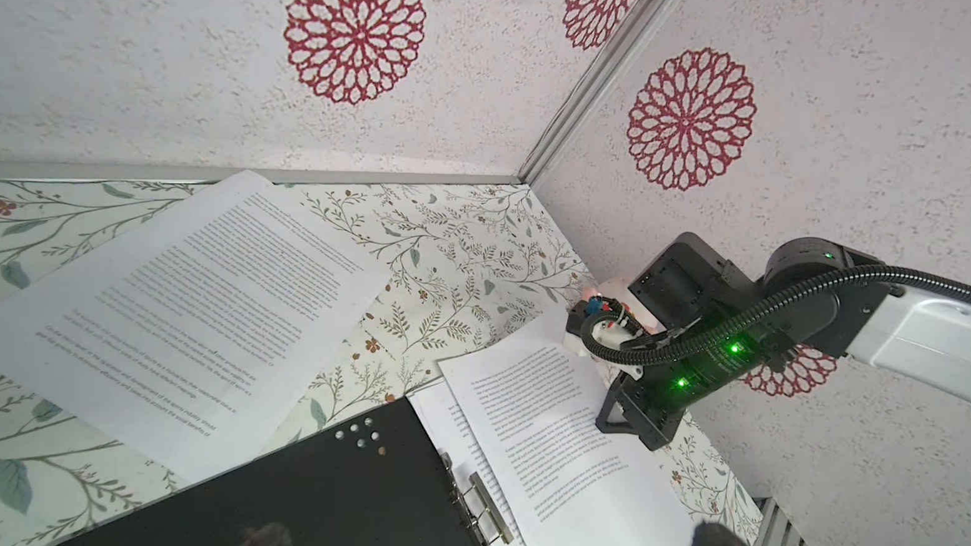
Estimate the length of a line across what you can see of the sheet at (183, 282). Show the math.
True size ≈ 29.7 cm
Endpoints: (82, 419), (262, 177)
Size in the image = √((262 − 82)² + (419 − 177)²) = 302 px
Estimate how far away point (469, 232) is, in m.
0.674
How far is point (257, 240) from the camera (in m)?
0.456
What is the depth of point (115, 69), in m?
0.384
